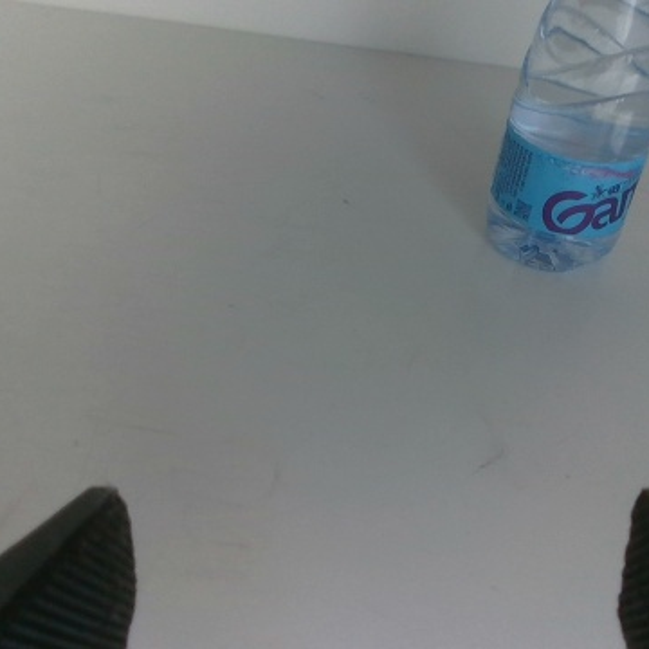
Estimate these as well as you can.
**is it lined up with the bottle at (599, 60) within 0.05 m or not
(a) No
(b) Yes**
(a) No

